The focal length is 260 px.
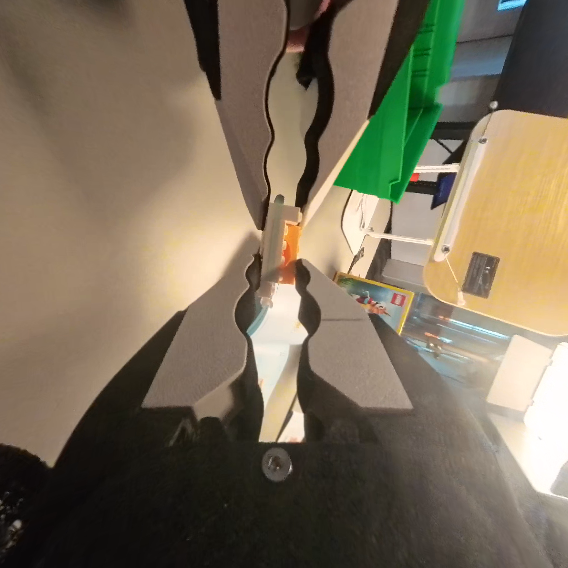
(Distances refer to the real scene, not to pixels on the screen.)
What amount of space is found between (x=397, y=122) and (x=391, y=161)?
0.040m

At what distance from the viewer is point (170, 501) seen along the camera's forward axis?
45 mm

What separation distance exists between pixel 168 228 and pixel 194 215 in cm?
2.5

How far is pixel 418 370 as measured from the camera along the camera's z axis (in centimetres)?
7.4

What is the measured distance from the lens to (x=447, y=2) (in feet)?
1.001

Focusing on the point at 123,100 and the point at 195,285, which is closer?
the point at 123,100

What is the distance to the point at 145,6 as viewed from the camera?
0.134 meters

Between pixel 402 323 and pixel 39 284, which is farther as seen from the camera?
pixel 402 323

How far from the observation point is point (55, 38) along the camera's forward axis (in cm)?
11.0

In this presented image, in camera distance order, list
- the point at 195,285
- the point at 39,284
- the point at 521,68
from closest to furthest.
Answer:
the point at 39,284 → the point at 195,285 → the point at 521,68

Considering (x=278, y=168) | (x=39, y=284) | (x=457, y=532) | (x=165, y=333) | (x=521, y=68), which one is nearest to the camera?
(x=457, y=532)

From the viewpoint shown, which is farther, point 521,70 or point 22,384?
point 521,70

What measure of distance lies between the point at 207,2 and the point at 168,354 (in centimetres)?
12.0

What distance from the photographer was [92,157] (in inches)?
5.21

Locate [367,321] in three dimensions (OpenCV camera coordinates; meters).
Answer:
(0.029, 0.013, 0.091)

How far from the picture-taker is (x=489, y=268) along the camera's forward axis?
43.0 cm

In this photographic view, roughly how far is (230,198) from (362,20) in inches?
5.75

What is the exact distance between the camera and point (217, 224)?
21.8 centimetres

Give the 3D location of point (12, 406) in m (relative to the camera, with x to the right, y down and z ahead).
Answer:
(-0.141, 0.064, 0.132)

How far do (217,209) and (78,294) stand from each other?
113mm

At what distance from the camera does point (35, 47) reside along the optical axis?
106 mm

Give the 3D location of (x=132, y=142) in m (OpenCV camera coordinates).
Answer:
(-0.086, -0.081, 0.147)
